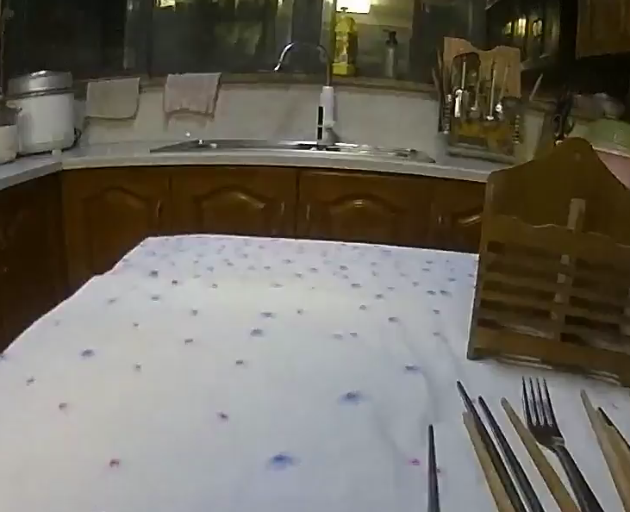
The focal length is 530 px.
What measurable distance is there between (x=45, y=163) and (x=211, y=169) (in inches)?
19.67

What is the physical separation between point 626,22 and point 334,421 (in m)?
1.71

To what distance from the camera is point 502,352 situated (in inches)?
15.42

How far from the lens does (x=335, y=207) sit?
141.2 centimetres

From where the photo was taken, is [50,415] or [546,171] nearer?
[50,415]

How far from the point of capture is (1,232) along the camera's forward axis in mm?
1167

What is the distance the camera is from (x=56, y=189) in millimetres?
1420

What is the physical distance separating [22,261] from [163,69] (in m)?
1.09

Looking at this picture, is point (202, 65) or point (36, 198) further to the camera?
point (202, 65)

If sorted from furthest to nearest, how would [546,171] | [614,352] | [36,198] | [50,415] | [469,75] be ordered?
[469,75]
[36,198]
[546,171]
[614,352]
[50,415]

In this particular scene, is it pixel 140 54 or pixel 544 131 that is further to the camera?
pixel 140 54

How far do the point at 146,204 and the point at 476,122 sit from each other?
1044 millimetres

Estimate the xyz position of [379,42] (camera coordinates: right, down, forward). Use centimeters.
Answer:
(22.3, -79.8, 185.1)

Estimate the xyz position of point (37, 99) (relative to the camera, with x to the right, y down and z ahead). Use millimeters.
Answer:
(-921, -569, 1573)

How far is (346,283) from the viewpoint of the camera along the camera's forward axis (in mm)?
545

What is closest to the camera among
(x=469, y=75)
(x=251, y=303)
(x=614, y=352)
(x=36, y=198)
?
(x=614, y=352)

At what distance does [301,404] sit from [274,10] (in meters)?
1.96

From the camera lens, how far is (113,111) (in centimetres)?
189.2

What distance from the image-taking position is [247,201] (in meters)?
1.42

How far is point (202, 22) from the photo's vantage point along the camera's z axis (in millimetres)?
1978

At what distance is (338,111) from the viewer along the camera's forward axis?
72.64 inches

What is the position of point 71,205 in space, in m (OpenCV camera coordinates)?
(-0.711, -0.175, 1.453)

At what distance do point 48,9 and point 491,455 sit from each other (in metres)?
2.46
